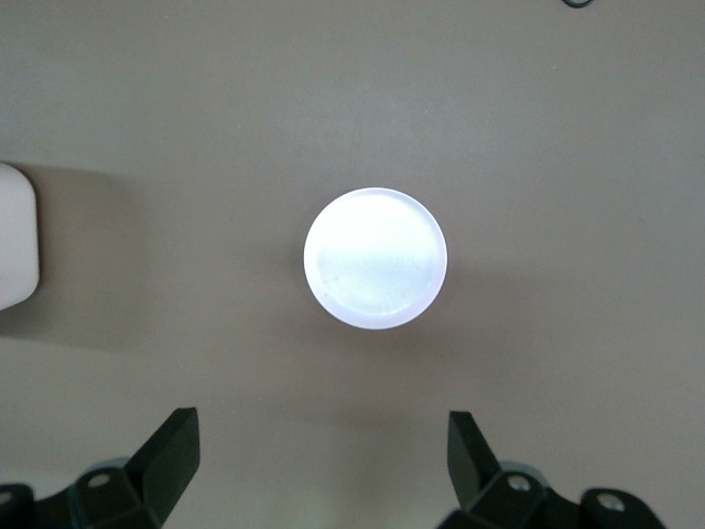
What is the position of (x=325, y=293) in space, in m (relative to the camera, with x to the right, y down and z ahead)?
(-0.040, 0.036, 0.574)

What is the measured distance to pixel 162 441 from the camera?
12.6 centimetres

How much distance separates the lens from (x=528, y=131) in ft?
1.722

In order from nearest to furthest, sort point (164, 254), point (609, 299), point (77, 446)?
1. point (609, 299)
2. point (164, 254)
3. point (77, 446)

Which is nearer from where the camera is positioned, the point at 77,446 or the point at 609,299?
the point at 609,299

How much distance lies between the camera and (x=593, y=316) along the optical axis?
55.8 centimetres

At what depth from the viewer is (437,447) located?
0.610 m

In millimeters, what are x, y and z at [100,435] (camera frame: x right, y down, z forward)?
(-394, 262, 654)

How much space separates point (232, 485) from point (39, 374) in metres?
0.341

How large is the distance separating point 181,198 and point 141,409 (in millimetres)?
326

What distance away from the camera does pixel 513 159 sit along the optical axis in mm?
532

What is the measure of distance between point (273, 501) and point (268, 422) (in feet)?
0.439

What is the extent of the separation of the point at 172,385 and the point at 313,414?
0.214 metres

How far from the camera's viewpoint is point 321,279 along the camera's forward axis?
0.573 metres

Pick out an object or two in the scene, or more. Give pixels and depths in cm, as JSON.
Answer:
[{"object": "pink plate", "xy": [376, 257], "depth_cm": 56.5}, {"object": "box", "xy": [17, 237], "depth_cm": 55.6}]

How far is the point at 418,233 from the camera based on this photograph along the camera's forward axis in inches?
21.77

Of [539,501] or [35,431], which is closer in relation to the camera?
[539,501]

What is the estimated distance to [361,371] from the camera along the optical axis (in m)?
0.599
